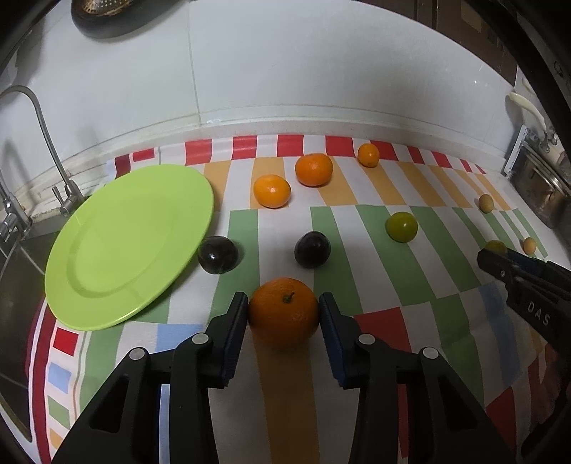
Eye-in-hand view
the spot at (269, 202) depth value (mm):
201
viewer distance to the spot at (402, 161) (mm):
295
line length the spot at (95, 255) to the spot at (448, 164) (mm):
546
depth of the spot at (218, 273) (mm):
156
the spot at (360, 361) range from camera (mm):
70
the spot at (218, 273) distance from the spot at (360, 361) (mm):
117
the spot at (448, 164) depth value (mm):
305
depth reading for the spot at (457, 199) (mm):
239
